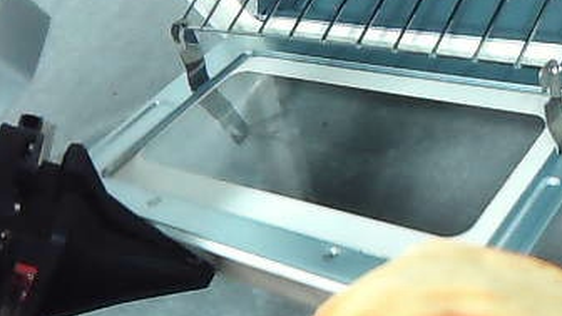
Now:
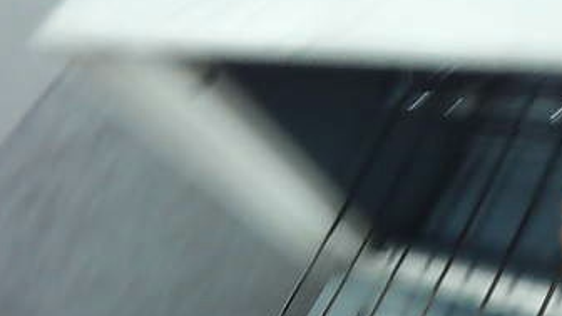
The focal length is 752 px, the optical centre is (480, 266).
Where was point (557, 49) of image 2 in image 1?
out of view
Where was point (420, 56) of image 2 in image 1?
out of view
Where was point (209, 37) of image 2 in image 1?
out of view
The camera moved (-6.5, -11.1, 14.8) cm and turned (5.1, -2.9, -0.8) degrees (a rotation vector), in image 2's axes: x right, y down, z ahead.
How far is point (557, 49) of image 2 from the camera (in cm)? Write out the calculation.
Match in image 1: out of view, so can't triangulate
Estimated depth ≈ 14.5 cm
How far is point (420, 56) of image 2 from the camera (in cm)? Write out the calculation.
Match in image 1: out of view, so can't triangulate
Estimated depth ≈ 16.5 cm
